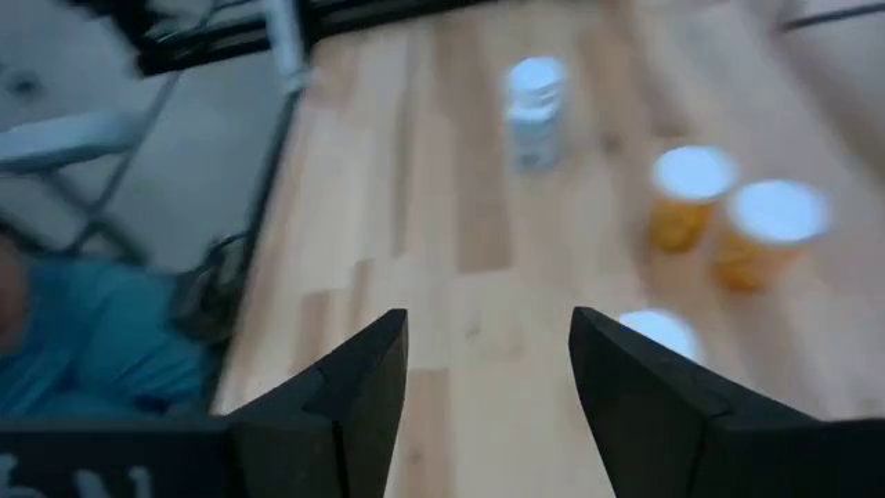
In a y-up frame laid over the photo, is the y component of the offset vector from the white bottle at [535, 78] toward the white cap at [693, 172] positive or negative?
a) positive b) negative
b
Which one, the white bottle at [535, 78] or the white cap at [693, 172], is not the leftmost of the two?
a) the white bottle b) the white cap
b
If the arms must not cross, with one working from the image's left and the other from its right, which object goes to the left arm, the white bottle at [535, 78] or the white cap at [693, 172]?
a) the white cap b) the white bottle
b
If the picture were flipped upside down, would the white bottle at [535, 78] be above the white cap at [693, 172]?
a) yes b) no
b
